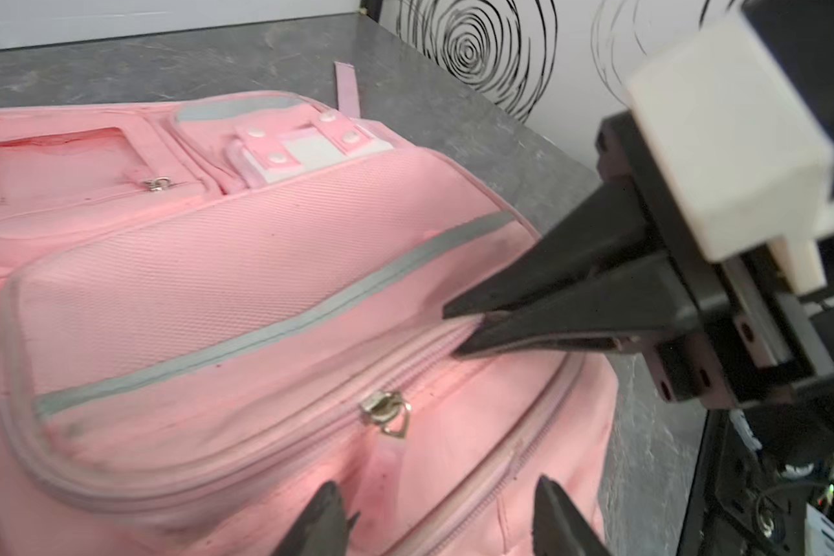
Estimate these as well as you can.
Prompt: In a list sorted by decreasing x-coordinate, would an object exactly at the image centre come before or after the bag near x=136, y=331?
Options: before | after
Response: before

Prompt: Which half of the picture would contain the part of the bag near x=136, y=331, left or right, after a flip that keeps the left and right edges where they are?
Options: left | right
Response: left

